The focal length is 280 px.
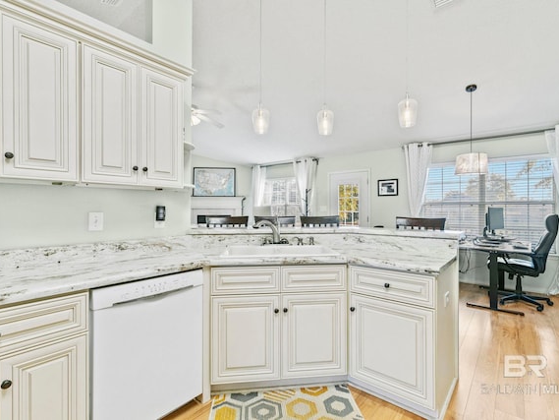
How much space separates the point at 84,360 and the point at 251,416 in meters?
0.91

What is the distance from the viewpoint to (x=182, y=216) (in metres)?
2.14

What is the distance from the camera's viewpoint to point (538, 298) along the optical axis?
342 centimetres

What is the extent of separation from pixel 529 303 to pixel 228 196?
19.1 feet

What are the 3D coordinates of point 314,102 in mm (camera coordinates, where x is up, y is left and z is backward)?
(1490, -497, -3828)

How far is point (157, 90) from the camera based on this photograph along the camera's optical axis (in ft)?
5.78

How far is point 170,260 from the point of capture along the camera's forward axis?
1.61m

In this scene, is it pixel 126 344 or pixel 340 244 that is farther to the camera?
pixel 340 244

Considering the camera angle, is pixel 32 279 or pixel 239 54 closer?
pixel 32 279

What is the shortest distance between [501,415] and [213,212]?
609 centimetres

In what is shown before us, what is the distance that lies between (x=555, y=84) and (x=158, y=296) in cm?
418

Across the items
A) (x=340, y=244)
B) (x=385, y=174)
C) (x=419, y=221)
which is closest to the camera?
(x=340, y=244)

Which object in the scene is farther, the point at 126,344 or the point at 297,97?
the point at 297,97

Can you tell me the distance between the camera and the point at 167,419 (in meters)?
1.53

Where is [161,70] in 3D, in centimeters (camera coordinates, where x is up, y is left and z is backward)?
(88, 74, -176)

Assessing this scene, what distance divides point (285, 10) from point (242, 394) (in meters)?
2.97

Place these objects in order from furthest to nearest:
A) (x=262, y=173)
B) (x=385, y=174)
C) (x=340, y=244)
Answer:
(x=262, y=173), (x=385, y=174), (x=340, y=244)

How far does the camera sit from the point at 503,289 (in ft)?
12.2

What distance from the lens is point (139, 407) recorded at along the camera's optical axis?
1363 millimetres

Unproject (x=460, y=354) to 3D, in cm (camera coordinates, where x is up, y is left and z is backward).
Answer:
(-118, -148, -221)

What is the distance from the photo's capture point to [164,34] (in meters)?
2.03

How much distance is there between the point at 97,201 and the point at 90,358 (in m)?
0.93

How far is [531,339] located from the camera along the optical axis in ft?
7.95
